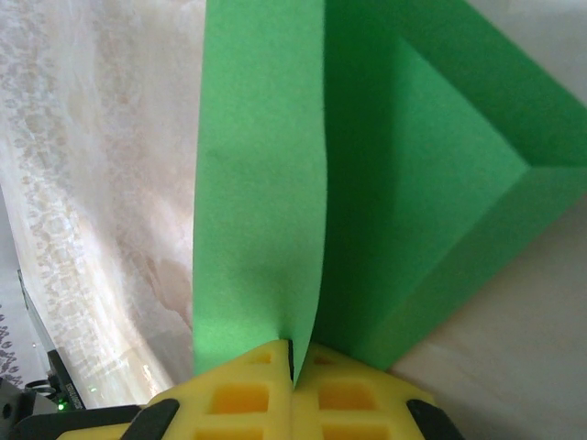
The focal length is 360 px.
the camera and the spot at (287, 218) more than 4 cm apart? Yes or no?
Yes
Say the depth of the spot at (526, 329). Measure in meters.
About 0.054 m
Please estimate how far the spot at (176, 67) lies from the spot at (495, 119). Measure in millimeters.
About 92 mm
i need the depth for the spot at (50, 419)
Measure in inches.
About 4.6 in
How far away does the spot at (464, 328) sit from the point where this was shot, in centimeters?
About 6.1 cm
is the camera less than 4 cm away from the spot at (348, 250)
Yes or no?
No
